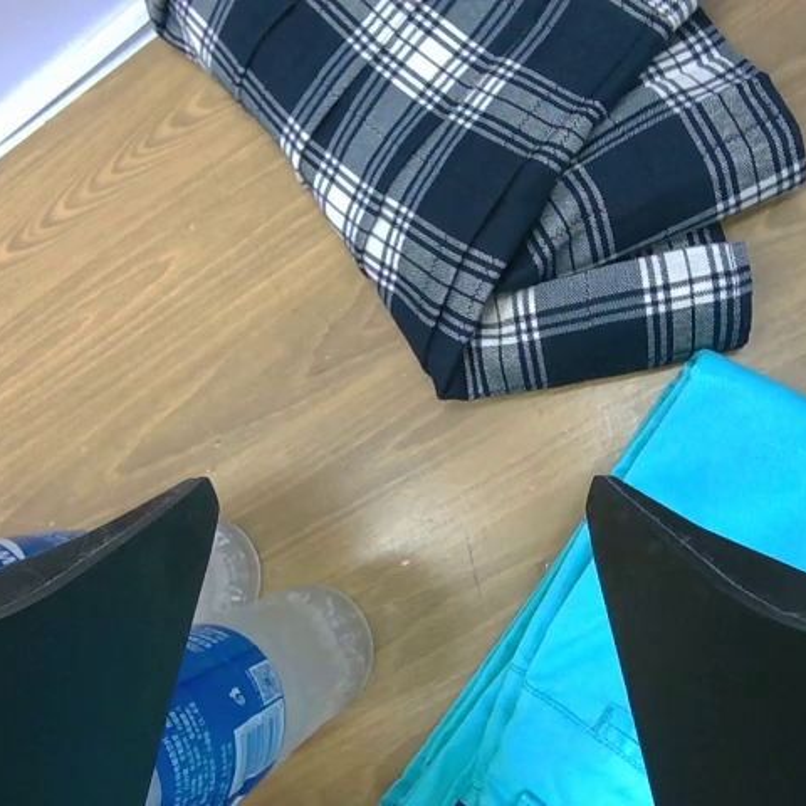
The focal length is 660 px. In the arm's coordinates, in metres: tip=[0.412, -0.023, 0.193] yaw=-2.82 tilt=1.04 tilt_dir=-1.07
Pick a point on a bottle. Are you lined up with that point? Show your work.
Bottle: at (279, 664)
Where the gripper would land if lowered straight down: (523, 496)
Gap right in the picture: about -0.079 m
Gap up in the picture: about -0.061 m
Picture right, in the arm's axes = (cos(yaw), sin(yaw)) = (cos(-2.82), sin(-2.82)) = (-0.949, -0.316)
Picture up, in the arm's axes = (-sin(yaw), cos(yaw)) = (0.316, -0.949)
Move = gap right * picture right + gap up * picture up = -0.079 * (-0.949, -0.316) + (-0.061) * (0.316, -0.949) = (0.056, 0.083) m
New position = tip + move = (0.412, -0.023) + (0.056, 0.083) = (0.468, 0.060) m
Length of the move = sqrt(0.056^2 + 0.083^2) = 0.100 m
Lined up (within 0.02 m)? 0.100 >= 0.02, so no
